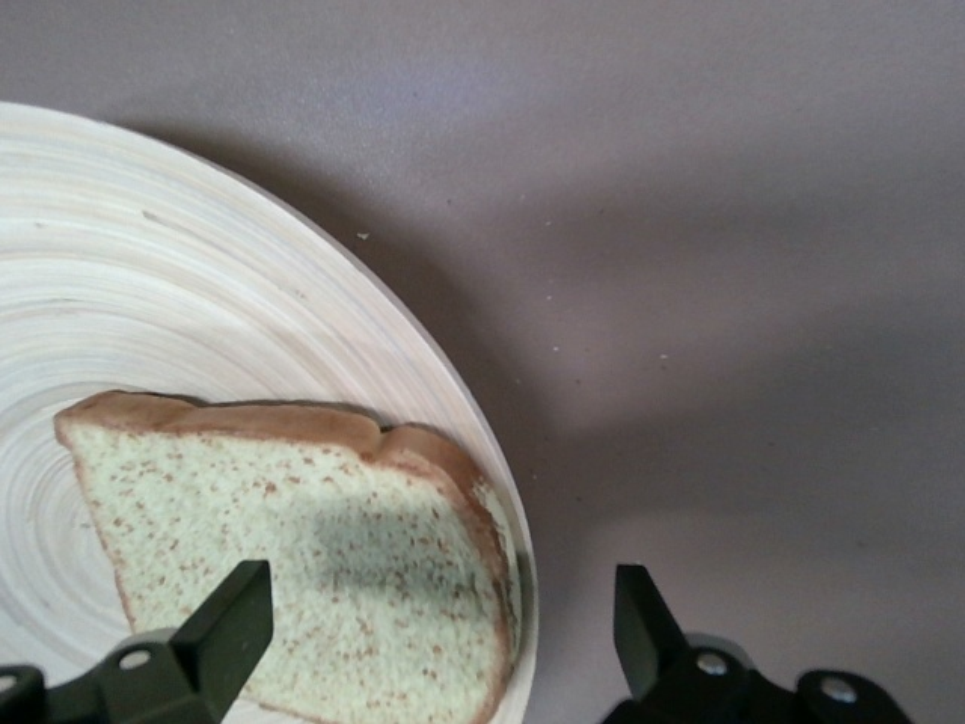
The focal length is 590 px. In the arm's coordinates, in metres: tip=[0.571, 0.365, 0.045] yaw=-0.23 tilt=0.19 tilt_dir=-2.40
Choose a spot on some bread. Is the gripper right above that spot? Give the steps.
Bread: at (373, 527)
Spot straight below the gripper: (448, 577)
Gap right in the picture ≈ -0.021 m
Gap up in the picture ≈ 0.015 m
Picture right, in the arm's axes = (cos(yaw), sin(yaw)) = (cos(-0.23), sin(-0.23)) = (0.974, -0.228)
Picture up, in the arm's axes = (-sin(yaw), cos(yaw)) = (0.228, 0.974)
Move = gap right * picture right + gap up * picture up = -0.021 * (0.974, -0.228) + 0.015 * (0.228, 0.974) = (-0.017, 0.019) m
New position = tip + move = (0.571, 0.365) + (-0.017, 0.019) = (0.554, 0.384) m
Length of the move = sqrt((-0.017)^2 + 0.019^2) = 0.025 m
Lined up (within 0.02 m)? 0.025 >= 0.02, so no
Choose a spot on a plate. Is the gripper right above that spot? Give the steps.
Plate: at (159, 275)
Spot straight below the gripper: (448, 577)
Gap right in the picture ≈ -0.084 m
Gap up in the picture ≈ 0.083 m
Picture right, in the arm's axes = (cos(yaw), sin(yaw)) = (cos(-0.23), sin(-0.23)) = (0.974, -0.228)
Picture up, in the arm's axes = (-sin(yaw), cos(yaw)) = (0.228, 0.974)
Move = gap right * picture right + gap up * picture up = -0.084 * (0.974, -0.228) + 0.083 * (0.228, 0.974) = (-0.063, 0.100) m
New position = tip + move = (0.571, 0.365) + (-0.063, 0.100) = (0.508, 0.465) m
Length of the move = sqrt((-0.063)^2 + 0.100^2) = 0.118 m
Lined up (within 0.02 m)? 0.118 >= 0.02, so no
